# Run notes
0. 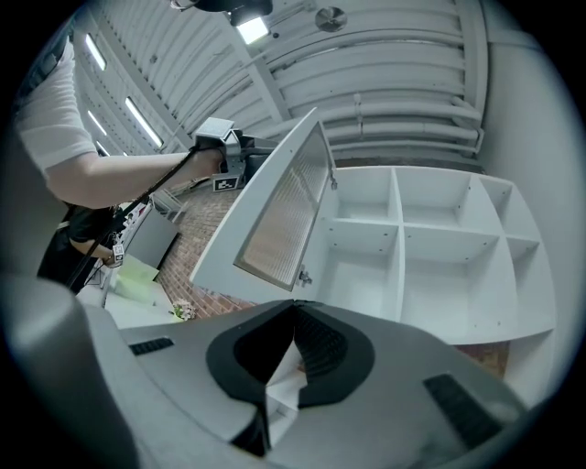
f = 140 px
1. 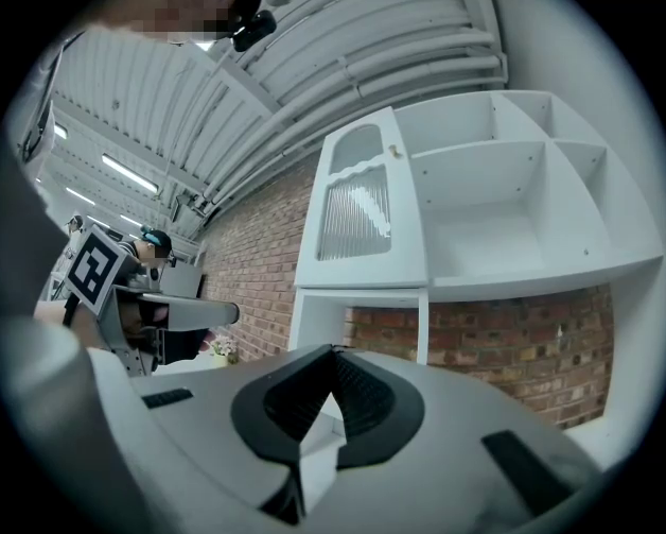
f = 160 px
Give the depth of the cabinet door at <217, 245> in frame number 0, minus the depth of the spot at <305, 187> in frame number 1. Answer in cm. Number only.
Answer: -94
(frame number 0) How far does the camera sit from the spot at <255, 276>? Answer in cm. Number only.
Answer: 25
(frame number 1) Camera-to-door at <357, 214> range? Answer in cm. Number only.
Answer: 36
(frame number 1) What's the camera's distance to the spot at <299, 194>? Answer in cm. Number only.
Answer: 113
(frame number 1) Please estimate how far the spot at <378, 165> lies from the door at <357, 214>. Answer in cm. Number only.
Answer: 15
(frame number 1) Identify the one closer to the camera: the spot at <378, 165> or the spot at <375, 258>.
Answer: spot at <375, 258>
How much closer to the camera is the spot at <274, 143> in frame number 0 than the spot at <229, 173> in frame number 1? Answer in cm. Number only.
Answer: 166
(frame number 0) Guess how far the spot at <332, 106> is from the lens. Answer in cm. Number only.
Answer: 108
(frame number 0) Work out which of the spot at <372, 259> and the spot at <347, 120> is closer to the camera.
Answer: spot at <372, 259>
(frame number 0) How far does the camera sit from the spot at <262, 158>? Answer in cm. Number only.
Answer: 29
